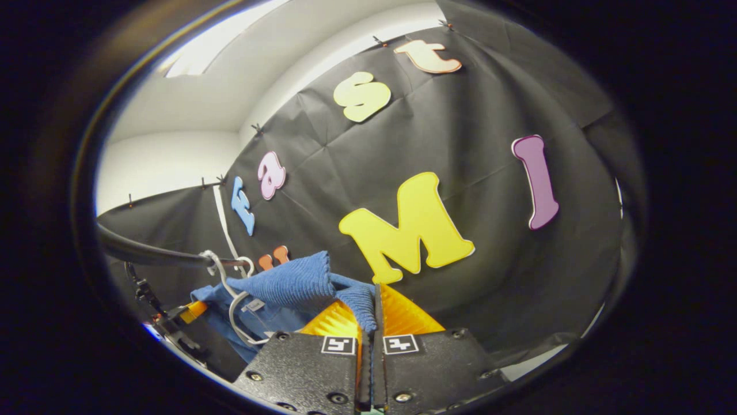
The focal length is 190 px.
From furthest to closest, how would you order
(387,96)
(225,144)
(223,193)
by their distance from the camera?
(225,144)
(223,193)
(387,96)

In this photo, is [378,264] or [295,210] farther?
[295,210]

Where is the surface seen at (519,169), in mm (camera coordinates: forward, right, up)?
(382, 421, 137)

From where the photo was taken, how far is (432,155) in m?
0.49

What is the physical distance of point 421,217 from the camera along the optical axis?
500 millimetres

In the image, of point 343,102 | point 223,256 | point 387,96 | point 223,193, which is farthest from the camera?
point 223,193

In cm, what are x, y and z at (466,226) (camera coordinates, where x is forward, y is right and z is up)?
(46.6, 26.8, -4.7)

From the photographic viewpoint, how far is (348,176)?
0.60m

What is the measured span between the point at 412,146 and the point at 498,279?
1.786 ft

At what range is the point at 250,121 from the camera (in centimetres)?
159.9

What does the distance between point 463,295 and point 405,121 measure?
65.6 centimetres

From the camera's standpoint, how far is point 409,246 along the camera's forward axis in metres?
0.52

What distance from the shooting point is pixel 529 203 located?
0.39m

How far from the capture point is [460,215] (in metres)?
0.47

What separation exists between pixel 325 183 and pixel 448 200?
0.42 metres

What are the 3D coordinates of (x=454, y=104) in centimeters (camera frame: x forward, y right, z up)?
(43.6, 25.9, 37.8)

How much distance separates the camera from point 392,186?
54.2 cm

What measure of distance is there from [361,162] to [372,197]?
5.57 inches

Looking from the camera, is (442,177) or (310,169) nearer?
(442,177)

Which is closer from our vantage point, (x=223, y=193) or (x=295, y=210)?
(x=295, y=210)

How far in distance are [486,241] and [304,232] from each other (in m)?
0.64

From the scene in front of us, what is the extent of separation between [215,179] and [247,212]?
591 millimetres

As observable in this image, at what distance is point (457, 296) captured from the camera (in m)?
0.49
